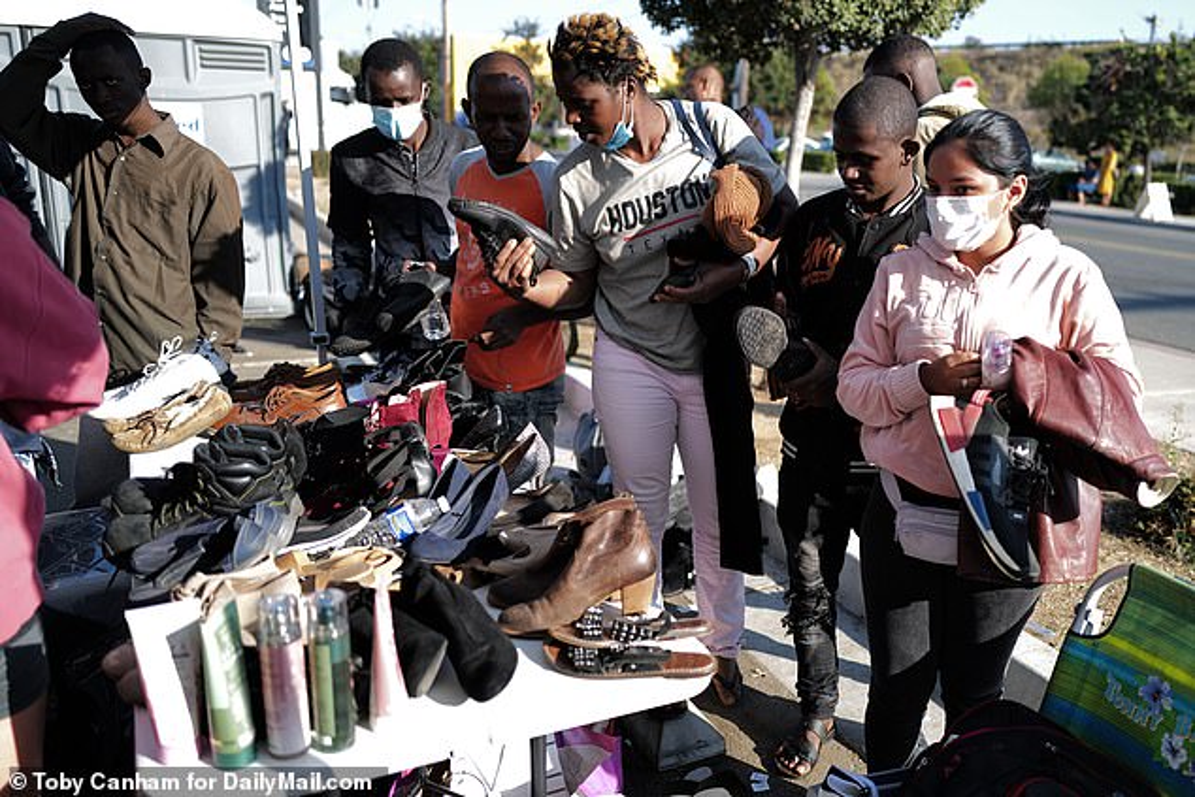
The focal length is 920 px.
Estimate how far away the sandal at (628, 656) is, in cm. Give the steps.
Endpoints: (544, 657), (714, 668)
Actual size ≈ 35.9 cm
Apparent size = √((714 − 544)² + (668 − 657)²) = 170 px
Depth = focal length × actual size ÷ apparent size = 920 × 35.9 ÷ 170 = 194.3 cm
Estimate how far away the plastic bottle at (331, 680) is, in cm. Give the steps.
Endpoints: (329, 588), (336, 752)
Actual size ≈ 29.7 cm
Apparent size = √((336 − 329)² + (752 − 588)²) = 164 px
Depth = focal length × actual size ÷ apparent size = 920 × 29.7 ÷ 164 = 166.6 cm
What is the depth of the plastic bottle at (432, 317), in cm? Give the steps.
Endpoints: (435, 299), (435, 342)
Actual size ≈ 16.8 cm
Apparent size = 342 − 299 = 43 px
Depth = focal length × actual size ÷ apparent size = 920 × 16.8 ÷ 43 = 359.4 cm
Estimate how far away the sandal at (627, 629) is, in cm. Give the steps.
Endpoints: (547, 636), (708, 630)
Actual size ≈ 35.1 cm
Apparent size = √((708 − 547)² + (636 − 630)²) = 161 px
Depth = focal length × actual size ÷ apparent size = 920 × 35.1 ÷ 161 = 200.6 cm
